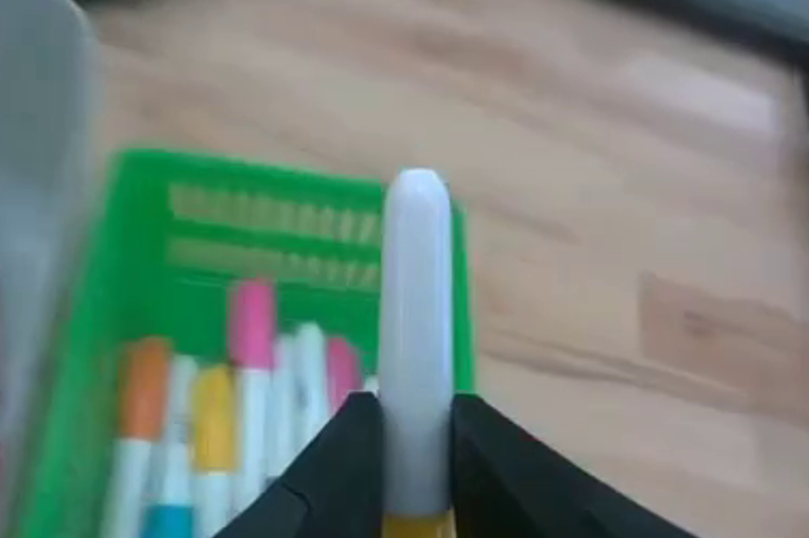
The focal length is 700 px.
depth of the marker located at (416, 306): 11 cm.
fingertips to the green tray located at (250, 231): 13 cm.
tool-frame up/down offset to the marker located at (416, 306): Up: 2 cm.
